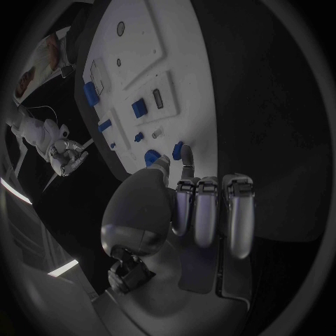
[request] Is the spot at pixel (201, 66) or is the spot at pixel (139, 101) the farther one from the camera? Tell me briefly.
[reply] I think the spot at pixel (139, 101).
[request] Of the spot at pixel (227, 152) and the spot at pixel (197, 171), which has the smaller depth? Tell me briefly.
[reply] The spot at pixel (227, 152) is nearer the lens.
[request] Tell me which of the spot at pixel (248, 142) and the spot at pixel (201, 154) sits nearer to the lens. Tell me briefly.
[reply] The spot at pixel (248, 142) is closer.
